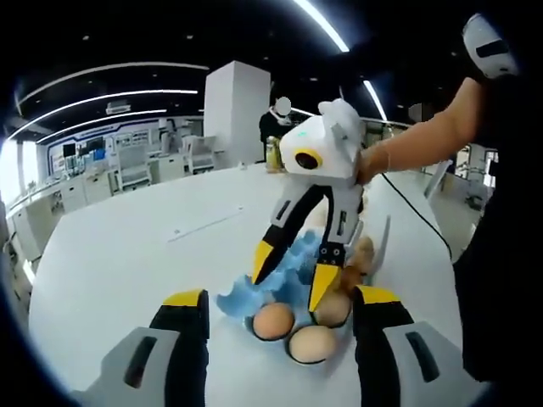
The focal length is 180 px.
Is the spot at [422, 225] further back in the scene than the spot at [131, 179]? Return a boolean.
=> False
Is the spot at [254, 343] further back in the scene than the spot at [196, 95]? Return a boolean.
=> False
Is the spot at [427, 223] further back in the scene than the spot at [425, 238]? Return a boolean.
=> True
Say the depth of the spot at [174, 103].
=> 161.1 in.
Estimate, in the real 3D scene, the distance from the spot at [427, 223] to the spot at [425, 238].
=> 5.1 in.
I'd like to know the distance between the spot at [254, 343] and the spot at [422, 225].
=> 22.2 in.
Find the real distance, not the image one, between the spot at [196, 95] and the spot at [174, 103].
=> 32.2 in.
